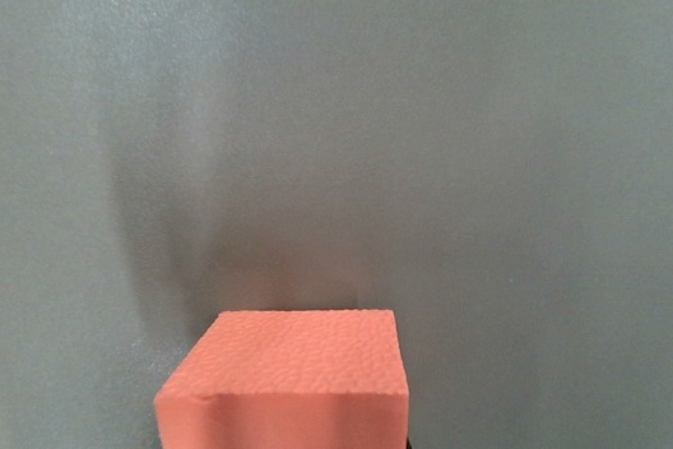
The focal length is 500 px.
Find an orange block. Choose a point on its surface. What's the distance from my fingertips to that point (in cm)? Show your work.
Where the fingertips would meet: at (298, 447), depth ≈ 16.4 cm
Orange block: at (283, 408), depth ≈ 11.1 cm
Ahead = object depth - fingertip depth = 11.1 - 16.4 = -5.3 cm
Right of the fingertips ≈ 0.0 cm
Down from the fingertips ≈ -2.8 cm
Straight-line distance = √(ahead² + right² + down²) = √((-5.3)² + 0.0² + (-2.8)²) = 6.0 cm
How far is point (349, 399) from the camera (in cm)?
11.1
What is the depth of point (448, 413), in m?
0.190
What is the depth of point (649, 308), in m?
0.188
